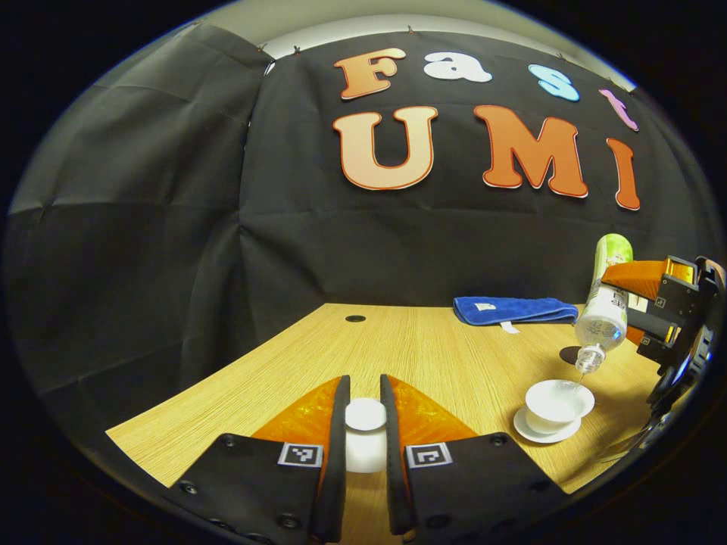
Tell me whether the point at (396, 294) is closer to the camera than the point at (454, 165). No
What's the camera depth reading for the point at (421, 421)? 0.092 meters
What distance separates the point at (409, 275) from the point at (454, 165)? 0.418 meters
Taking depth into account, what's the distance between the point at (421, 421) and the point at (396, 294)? 0.689 meters
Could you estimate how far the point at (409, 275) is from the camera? 0.752 meters
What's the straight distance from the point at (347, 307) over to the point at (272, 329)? 0.318 meters
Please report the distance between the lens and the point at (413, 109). 0.602 meters
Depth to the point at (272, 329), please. 0.847 meters
